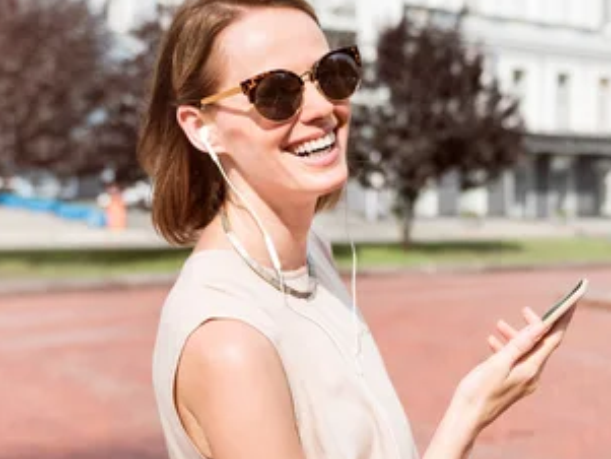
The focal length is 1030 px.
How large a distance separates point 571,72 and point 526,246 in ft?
51.0

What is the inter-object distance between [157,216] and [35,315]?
1186 cm

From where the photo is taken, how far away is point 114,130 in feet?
66.1

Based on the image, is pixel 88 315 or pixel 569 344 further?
pixel 88 315

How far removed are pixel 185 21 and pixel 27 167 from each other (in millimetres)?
18044

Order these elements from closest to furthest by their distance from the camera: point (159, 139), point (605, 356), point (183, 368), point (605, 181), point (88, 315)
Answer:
point (183, 368), point (159, 139), point (605, 356), point (88, 315), point (605, 181)

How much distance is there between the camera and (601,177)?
40.9 m

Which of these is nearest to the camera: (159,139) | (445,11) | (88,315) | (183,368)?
(183,368)

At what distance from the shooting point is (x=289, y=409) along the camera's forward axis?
1.50 m

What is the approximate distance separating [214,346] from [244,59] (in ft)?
1.64

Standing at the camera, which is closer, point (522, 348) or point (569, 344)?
point (522, 348)

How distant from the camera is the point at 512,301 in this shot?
14838mm

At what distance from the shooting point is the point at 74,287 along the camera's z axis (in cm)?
1625

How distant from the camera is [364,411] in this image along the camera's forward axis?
1.68 metres

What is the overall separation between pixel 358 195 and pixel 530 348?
3311cm

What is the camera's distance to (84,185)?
39.2 meters

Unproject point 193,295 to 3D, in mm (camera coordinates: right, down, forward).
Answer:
(-168, 99, 1578)

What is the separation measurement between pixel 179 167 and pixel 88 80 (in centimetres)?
1840

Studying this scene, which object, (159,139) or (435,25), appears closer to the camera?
(159,139)

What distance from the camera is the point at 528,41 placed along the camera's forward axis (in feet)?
125

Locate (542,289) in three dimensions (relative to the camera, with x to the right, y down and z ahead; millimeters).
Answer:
(3889, 982, 16737)

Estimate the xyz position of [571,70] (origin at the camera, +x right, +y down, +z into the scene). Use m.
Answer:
(10.36, -6.21, 39.50)

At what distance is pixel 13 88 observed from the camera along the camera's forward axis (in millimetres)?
18430
